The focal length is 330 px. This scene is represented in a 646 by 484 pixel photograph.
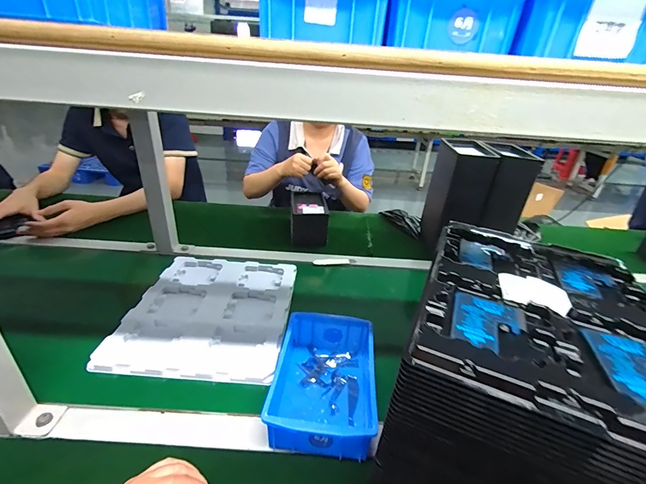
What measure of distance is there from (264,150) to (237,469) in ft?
3.388

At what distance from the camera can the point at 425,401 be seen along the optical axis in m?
0.253

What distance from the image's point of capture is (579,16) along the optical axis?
30.6 centimetres

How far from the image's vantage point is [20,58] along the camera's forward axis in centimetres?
25.2

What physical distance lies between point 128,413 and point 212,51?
0.468 meters

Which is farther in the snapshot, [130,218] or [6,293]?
[130,218]

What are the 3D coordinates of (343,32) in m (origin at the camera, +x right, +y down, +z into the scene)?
(0.020, -0.210, 0.329)

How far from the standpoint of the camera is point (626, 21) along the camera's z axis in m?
0.304

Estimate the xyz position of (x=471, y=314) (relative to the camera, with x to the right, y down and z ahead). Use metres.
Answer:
(0.132, 0.065, 0.293)

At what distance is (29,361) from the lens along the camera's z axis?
23.16 inches

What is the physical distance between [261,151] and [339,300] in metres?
0.728

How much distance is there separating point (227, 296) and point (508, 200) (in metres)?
0.661

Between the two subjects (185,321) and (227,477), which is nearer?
(227,477)

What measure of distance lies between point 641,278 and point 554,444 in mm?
955

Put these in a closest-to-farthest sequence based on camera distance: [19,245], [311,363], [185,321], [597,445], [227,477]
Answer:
[597,445] < [227,477] < [311,363] < [185,321] < [19,245]

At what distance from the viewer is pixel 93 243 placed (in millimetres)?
842

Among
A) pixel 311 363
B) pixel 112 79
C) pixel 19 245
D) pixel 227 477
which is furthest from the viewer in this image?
pixel 19 245

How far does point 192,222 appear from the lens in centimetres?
103.1

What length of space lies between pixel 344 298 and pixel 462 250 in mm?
343

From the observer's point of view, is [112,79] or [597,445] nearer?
[597,445]

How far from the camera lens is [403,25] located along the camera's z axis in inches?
12.90

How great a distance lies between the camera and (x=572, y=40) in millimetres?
313

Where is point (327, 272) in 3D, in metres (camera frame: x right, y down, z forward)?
(0.010, 0.073, 0.781)
